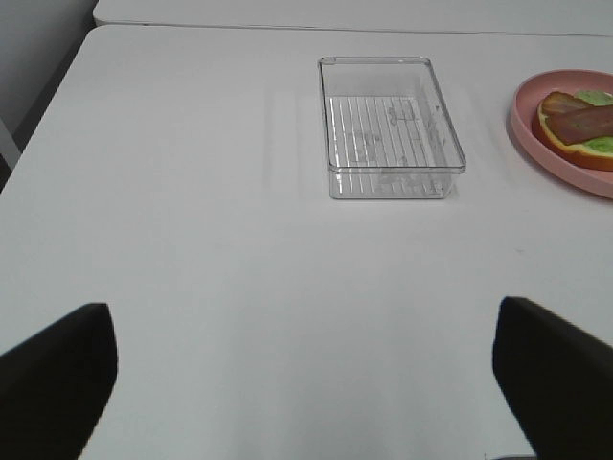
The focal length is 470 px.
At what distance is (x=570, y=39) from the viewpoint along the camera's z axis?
0.698m

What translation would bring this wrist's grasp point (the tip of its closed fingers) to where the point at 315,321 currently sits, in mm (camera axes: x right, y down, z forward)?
(9, 61, 270)

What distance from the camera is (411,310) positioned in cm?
39.9

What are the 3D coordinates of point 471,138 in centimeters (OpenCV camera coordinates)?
(19.4, -8.2, 55.2)

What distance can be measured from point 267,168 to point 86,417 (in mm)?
414

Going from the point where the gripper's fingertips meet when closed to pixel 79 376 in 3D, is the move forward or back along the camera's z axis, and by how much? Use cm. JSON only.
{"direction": "back", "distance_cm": 1.8}

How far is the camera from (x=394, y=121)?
0.571 metres

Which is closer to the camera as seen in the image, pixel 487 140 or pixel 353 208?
pixel 353 208

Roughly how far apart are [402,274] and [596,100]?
336 mm

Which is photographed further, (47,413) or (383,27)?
(383,27)

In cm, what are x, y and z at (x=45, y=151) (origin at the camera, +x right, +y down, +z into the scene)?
(-27.9, -6.2, 51.5)

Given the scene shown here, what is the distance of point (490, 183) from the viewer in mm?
504

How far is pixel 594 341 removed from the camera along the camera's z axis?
0.095m

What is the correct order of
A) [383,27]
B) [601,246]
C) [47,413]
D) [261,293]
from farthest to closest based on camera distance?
[383,27]
[601,246]
[261,293]
[47,413]

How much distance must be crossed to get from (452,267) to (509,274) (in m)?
0.050

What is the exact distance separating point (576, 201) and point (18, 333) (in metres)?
0.527

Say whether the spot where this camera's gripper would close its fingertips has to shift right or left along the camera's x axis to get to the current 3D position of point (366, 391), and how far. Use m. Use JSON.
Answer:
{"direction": "right", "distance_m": 0.046}

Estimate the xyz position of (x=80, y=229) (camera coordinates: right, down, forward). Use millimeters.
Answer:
(-210, 19, 447)

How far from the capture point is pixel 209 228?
0.452 metres

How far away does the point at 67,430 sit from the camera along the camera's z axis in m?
0.098

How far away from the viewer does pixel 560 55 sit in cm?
67.1

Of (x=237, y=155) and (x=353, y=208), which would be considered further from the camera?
(x=237, y=155)

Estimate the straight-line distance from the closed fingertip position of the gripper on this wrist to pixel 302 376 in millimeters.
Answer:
257

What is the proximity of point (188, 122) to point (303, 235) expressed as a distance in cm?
21.3

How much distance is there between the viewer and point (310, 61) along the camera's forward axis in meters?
0.646

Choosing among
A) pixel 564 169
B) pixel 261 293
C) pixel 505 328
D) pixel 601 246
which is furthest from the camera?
pixel 564 169

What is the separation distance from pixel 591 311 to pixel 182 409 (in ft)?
1.119
